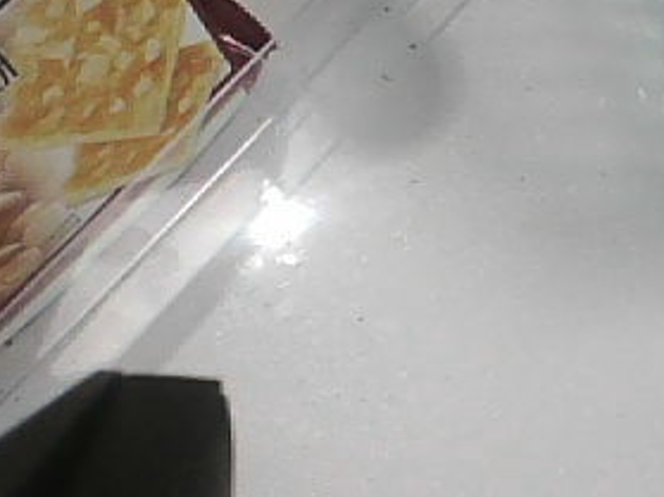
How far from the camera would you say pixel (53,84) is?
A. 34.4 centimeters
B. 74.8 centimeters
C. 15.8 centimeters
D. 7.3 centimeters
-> A. 34.4 centimeters
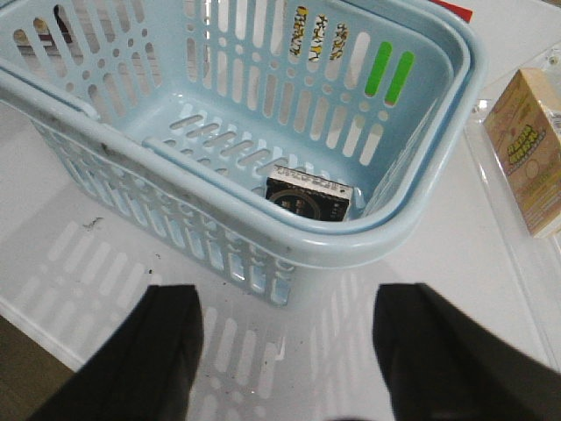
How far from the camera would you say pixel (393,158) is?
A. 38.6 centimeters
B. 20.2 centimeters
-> A. 38.6 centimeters
